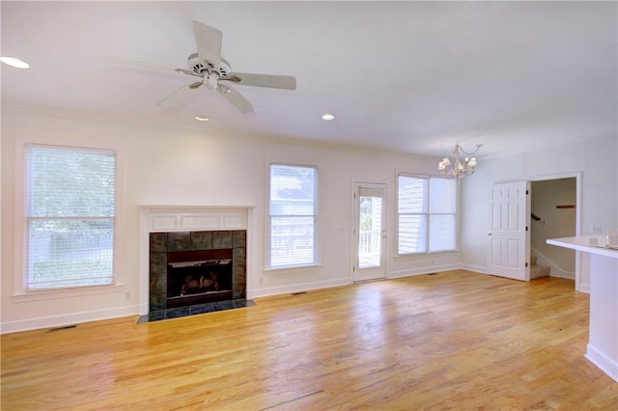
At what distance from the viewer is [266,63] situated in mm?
2246

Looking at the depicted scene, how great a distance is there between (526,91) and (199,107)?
3600 millimetres

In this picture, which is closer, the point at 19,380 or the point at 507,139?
the point at 19,380

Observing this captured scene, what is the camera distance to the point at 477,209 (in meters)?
6.43

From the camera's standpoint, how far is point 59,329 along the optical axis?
3.30 meters

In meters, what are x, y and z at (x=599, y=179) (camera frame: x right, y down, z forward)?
(4.91, -0.43, 4.59)

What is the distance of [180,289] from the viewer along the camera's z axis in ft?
13.5

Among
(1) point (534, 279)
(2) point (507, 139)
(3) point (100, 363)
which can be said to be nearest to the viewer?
(3) point (100, 363)

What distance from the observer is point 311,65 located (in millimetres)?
2279

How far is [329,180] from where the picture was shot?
515 cm

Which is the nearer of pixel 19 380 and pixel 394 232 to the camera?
pixel 19 380

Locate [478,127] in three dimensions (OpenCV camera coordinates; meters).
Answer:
(2.50, -1.15, 4.00)

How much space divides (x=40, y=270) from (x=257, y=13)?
399cm

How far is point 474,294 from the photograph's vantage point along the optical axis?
15.3ft

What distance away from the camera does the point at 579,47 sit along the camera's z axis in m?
2.00

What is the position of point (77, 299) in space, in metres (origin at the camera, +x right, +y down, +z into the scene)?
(-2.98, 1.21, 3.50)

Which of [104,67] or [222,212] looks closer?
[104,67]

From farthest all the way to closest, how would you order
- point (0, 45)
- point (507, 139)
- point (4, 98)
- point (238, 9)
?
point (507, 139), point (4, 98), point (0, 45), point (238, 9)

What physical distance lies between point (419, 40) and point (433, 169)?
16.1 ft

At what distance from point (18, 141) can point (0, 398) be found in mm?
2776

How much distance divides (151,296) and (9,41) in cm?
310

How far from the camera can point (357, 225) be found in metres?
5.42

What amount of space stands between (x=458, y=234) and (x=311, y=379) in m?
5.79
